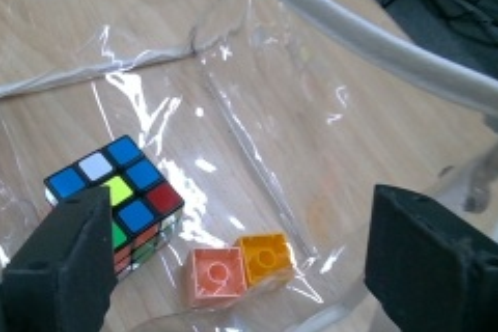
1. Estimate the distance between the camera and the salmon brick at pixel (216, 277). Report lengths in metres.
approximately 0.272 m
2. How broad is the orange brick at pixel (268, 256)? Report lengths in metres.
approximately 0.032 m
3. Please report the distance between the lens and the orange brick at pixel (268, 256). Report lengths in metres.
approximately 0.289 m
